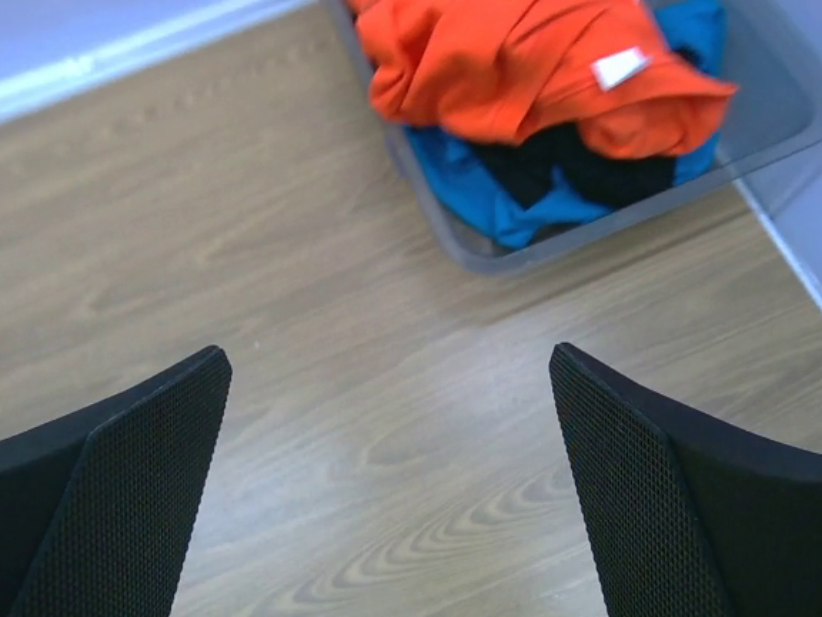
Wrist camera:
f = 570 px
I need the approach-axis distance from the fingertips to the orange t-shirt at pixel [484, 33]. Give it in cm.

25.7

so is the orange t-shirt left of the tool tip or what
Write 1 for yes and 0 for no.

0

